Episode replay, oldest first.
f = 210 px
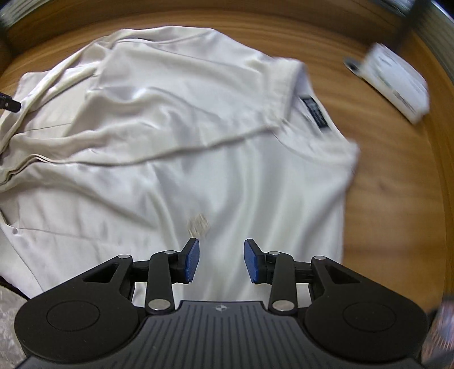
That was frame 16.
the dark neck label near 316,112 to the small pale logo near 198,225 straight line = 21 cm
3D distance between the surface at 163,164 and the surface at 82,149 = 12 cm
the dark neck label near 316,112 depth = 25 cm
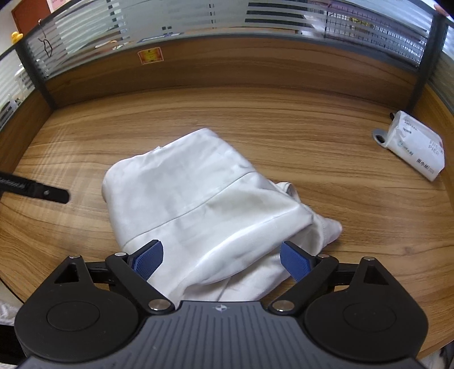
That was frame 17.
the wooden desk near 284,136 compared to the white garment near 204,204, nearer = The white garment
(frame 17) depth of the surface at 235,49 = 40 cm
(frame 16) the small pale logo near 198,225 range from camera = 21 cm
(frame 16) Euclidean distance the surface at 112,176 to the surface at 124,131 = 6 cm
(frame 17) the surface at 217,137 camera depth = 34 cm
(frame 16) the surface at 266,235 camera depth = 21 cm
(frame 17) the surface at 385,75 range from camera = 35 cm
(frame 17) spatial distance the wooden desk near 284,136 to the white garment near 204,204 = 21 cm
